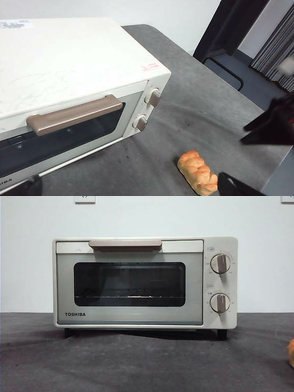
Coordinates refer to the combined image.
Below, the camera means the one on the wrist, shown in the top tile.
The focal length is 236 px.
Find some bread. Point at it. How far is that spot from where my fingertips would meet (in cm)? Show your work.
Where the fingertips would meet: pixel (132, 180), depth ~ 12.3 cm
Bread: pixel (198, 173), depth ~ 51.4 cm
Forward = object depth - fingertip depth = 51.4 - 12.3 = 39.1 cm
Right of the fingertips ~ 14.6 cm
Down from the fingertips ~ 7.8 cm
Straight-line distance = sqrt(forward**2 + right**2 + down**2) = sqrt(39.1**2 + 14.6**2 + 7.8**2) = 42.5 cm
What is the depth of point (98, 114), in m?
0.337
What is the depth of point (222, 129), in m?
0.735
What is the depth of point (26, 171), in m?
0.383
